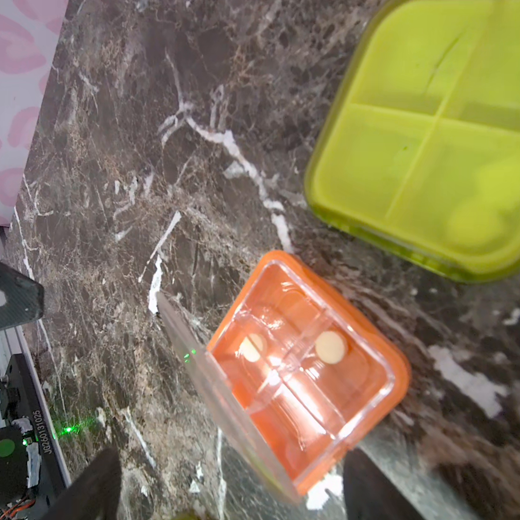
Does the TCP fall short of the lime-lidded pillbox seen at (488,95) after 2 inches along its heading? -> no
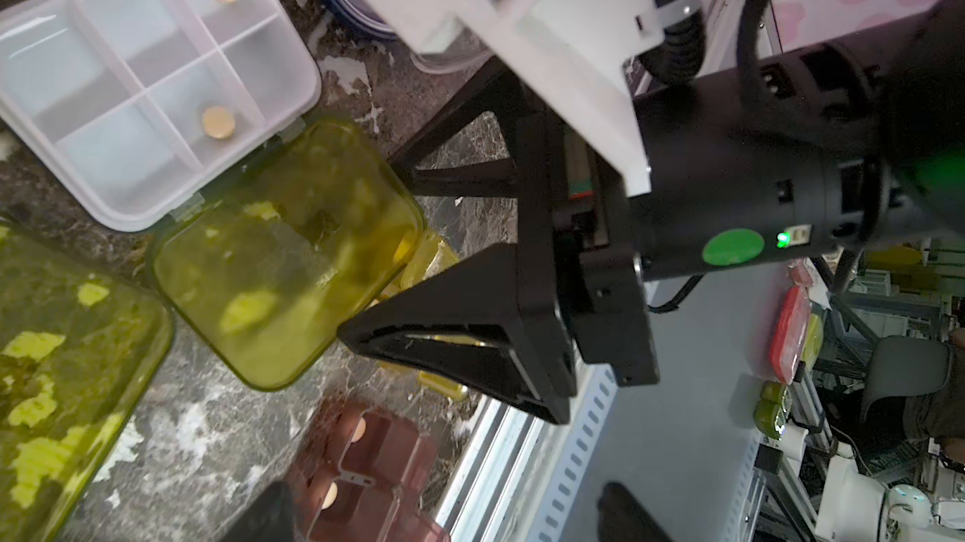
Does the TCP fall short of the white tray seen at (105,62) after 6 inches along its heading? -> no
